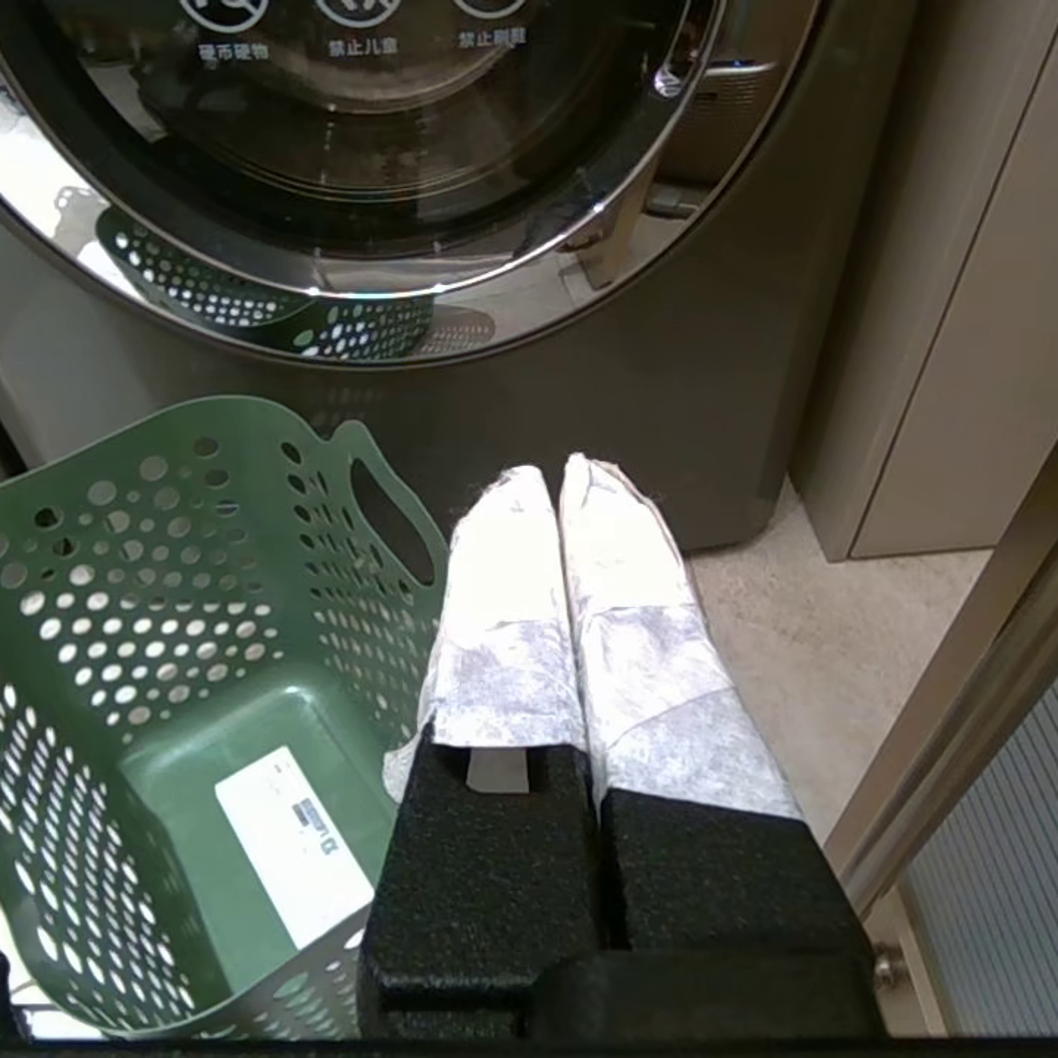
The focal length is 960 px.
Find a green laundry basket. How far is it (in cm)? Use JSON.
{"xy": [169, 614], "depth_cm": 74.1}
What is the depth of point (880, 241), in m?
0.682
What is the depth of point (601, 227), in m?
0.602
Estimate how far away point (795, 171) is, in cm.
59.5
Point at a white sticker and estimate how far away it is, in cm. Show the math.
Position in the image: (293, 842)
Edges: (254, 868), (332, 823)
Size in pixels = √((332 − 254)² + (868 − 823)²) = 90 px
Actual size ≈ 6.7 cm
Distance = focal length × actual size ÷ size in pixels = 960 × 6.7 ÷ 90 = 71.5 cm
